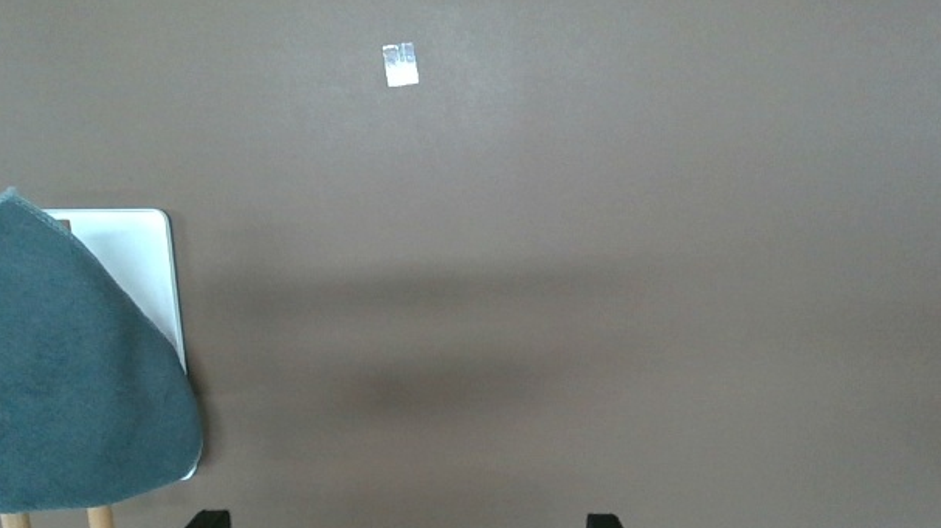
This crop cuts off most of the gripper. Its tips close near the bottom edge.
the fabric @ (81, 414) from gripper fingertips (inches): 13.7
